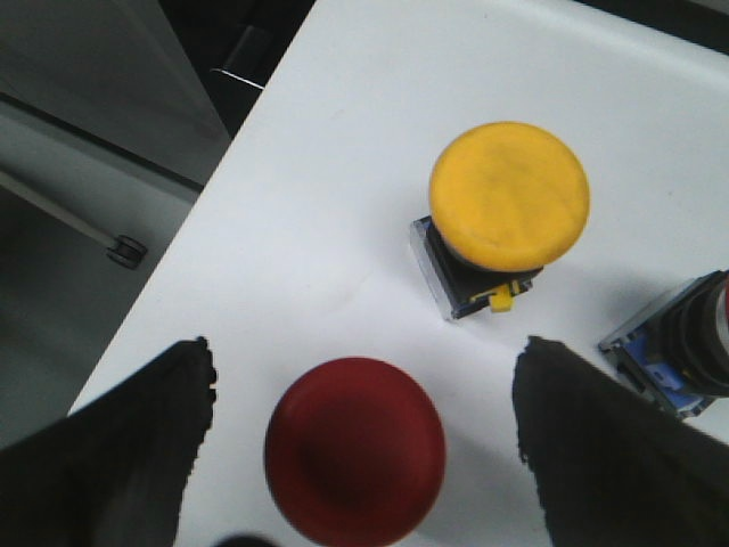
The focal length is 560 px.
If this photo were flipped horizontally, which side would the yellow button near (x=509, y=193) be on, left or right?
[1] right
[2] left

[2] left

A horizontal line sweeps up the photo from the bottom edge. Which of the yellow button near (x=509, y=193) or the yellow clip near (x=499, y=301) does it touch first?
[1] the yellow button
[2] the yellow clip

[2] the yellow clip

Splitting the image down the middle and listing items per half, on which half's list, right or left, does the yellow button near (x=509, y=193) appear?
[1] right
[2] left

[1] right

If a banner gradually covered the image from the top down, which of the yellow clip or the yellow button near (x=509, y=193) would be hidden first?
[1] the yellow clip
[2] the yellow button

[2] the yellow button

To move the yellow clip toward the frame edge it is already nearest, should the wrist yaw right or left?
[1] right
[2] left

[2] left

